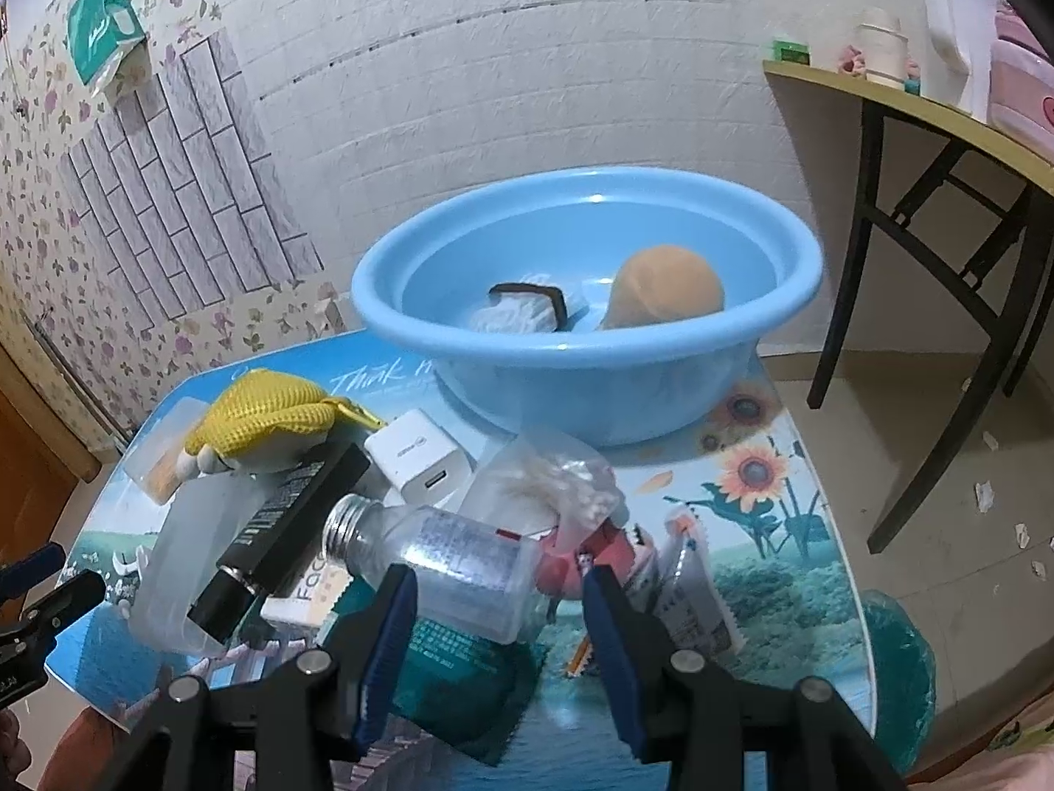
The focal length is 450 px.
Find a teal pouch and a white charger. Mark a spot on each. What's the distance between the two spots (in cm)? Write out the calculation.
Teal pouch: pixel (466, 689), depth ≈ 15.2 cm
White charger: pixel (417, 456), depth ≈ 21.9 cm
Gap across the image ≈ 9.1 cm
Depth gap = 21.9 − 15.2 = 6.7 cm
Total distance = √(gap across the image² + depth gap²) = √(9.1² + 6.7²) = 11.3 cm
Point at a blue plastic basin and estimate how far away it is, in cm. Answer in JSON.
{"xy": [617, 387], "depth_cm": 17.3}
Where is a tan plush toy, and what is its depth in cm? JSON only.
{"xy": [667, 283], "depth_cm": 14.2}
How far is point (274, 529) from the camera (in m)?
0.185
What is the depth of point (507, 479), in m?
0.182
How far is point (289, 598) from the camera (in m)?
0.182
